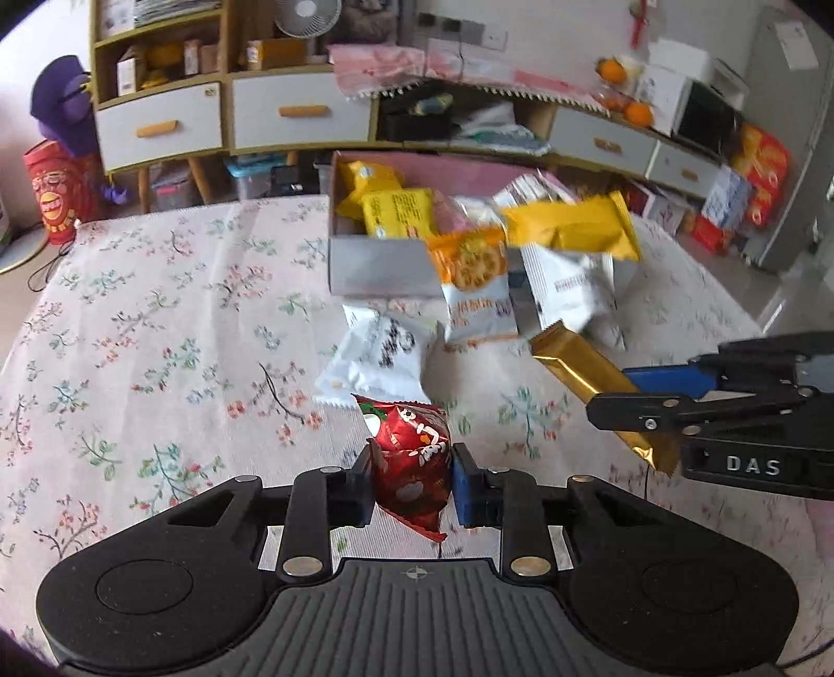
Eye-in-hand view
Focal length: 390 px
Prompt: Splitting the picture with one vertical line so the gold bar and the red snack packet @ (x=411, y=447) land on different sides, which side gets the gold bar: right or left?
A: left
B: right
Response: B

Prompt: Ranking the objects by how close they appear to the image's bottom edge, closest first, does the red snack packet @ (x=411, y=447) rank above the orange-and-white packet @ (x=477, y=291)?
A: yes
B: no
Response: A

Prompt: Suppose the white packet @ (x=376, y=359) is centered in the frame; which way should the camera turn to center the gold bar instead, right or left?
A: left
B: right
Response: B

